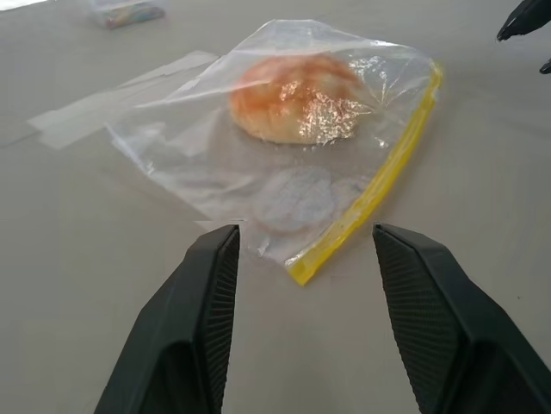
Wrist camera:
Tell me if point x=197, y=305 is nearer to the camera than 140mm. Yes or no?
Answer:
yes
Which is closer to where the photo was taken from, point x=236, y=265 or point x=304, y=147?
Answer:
point x=236, y=265
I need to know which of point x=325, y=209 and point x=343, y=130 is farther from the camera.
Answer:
point x=343, y=130
